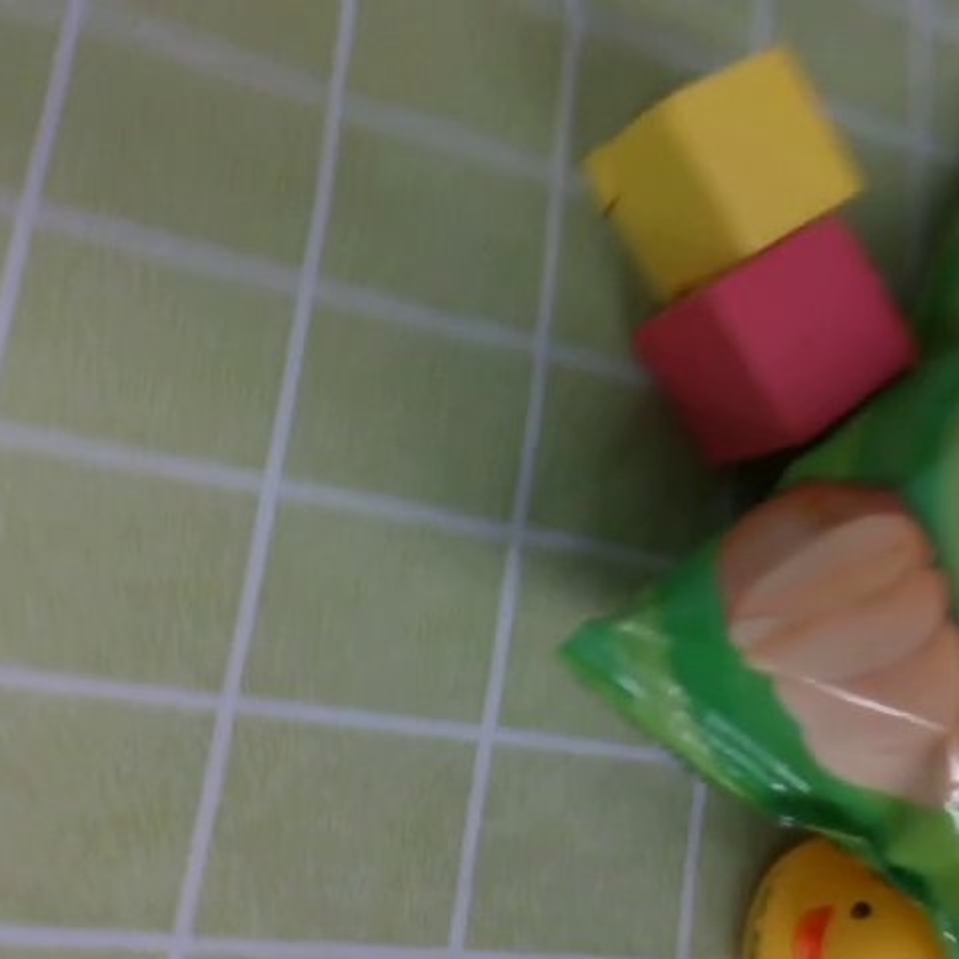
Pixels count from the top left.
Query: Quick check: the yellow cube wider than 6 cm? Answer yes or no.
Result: no
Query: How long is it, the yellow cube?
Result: approximately 4.9 cm
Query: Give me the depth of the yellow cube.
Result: approximately 23.8 cm
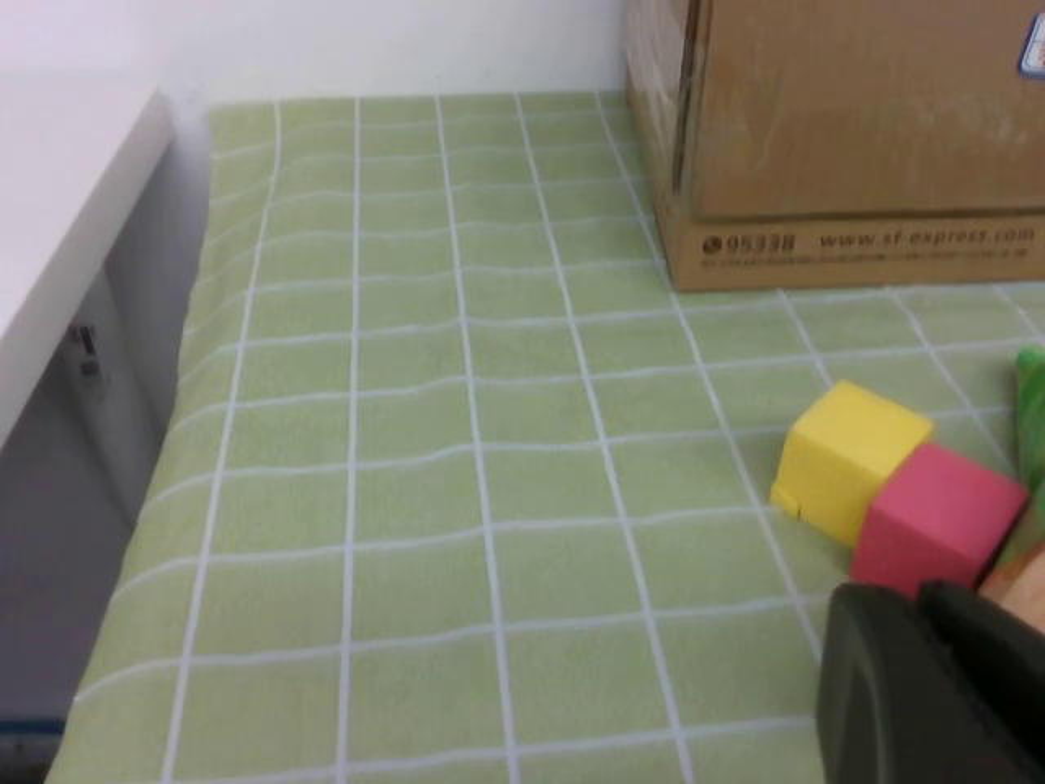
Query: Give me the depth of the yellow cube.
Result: approximately 32.3 cm
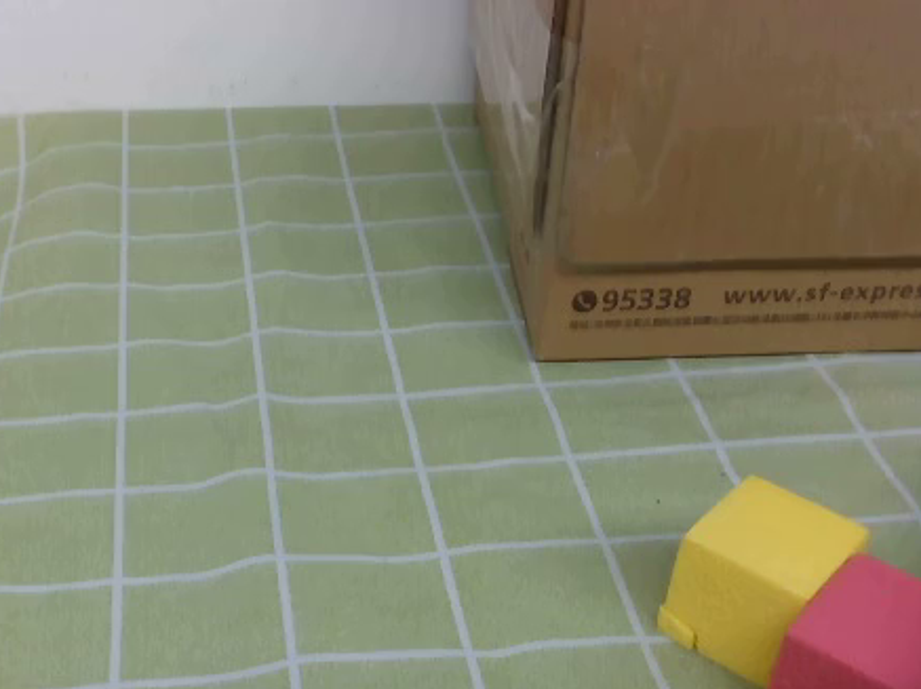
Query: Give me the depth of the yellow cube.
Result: approximately 32.4 cm
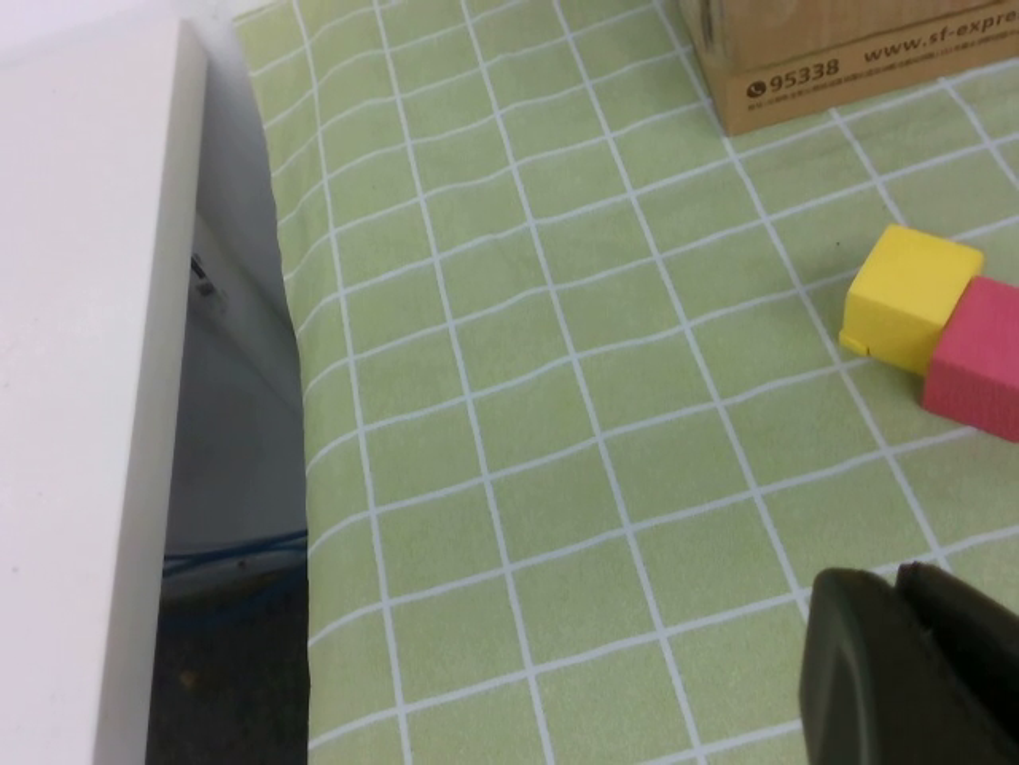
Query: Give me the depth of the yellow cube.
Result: approximately 34.0 cm
